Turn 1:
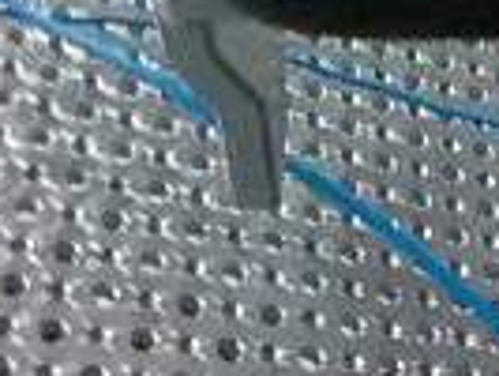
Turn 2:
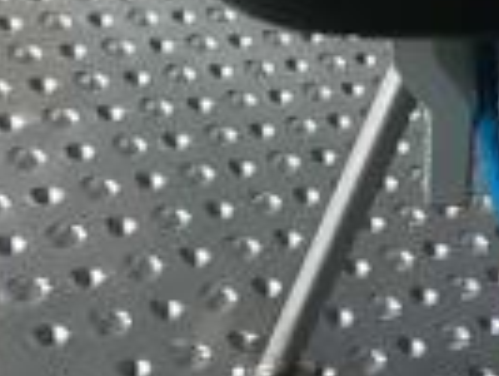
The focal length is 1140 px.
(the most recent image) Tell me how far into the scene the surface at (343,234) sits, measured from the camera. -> 0.23 m
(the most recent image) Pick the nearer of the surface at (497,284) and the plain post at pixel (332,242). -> the plain post at pixel (332,242)
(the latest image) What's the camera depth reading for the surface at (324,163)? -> 0.34 m
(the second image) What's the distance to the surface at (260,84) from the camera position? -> 0.36 m
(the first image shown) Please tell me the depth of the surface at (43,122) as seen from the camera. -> 0.42 m
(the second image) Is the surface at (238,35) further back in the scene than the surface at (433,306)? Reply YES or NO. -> YES
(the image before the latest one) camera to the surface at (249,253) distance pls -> 0.41 m
